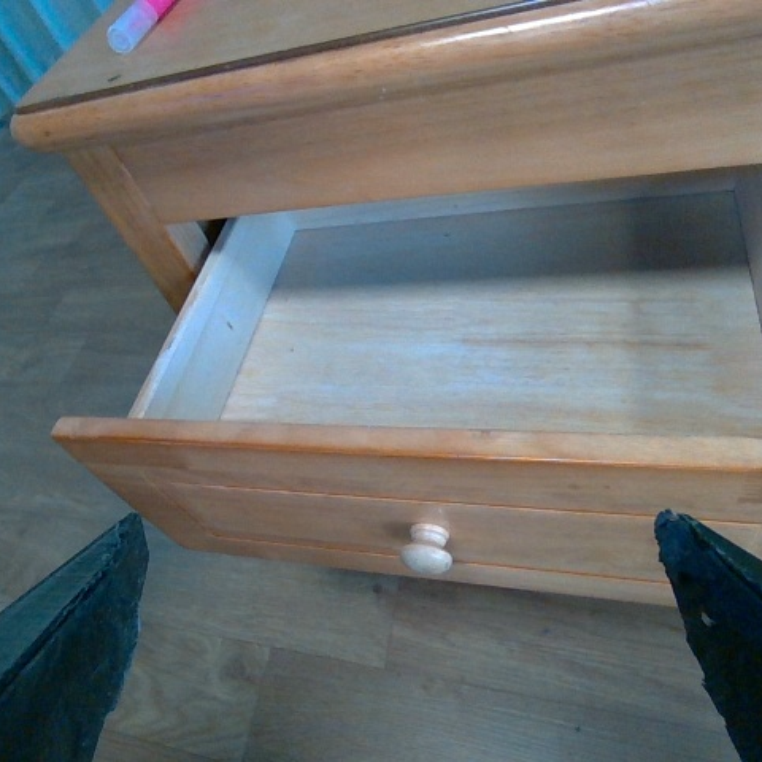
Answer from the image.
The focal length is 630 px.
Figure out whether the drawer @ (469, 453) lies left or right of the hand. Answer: right
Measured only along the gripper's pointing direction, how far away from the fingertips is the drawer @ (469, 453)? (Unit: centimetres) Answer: 12.3 centimeters
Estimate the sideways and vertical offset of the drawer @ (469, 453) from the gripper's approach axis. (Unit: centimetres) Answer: right: 4.0 centimeters and down: 7.3 centimeters
